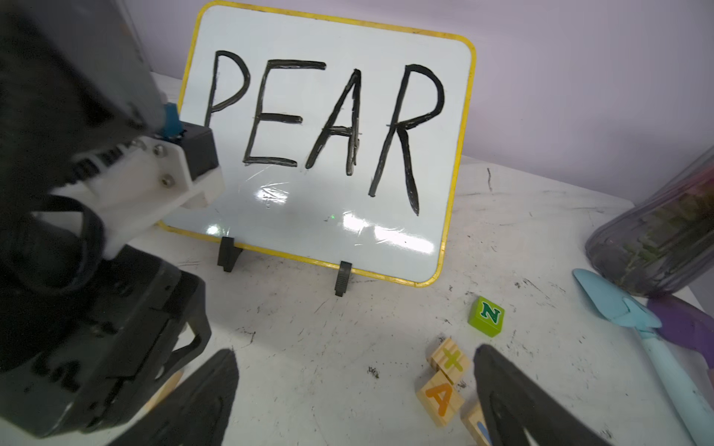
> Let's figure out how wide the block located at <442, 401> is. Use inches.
About 1.3 inches across.
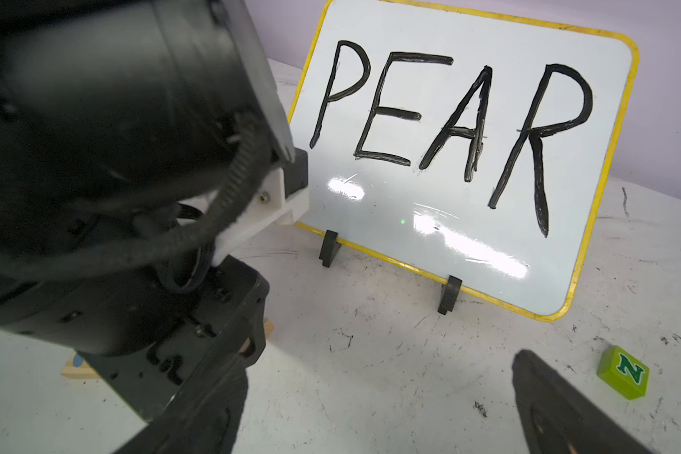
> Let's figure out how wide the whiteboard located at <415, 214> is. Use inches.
About 13.7 inches across.
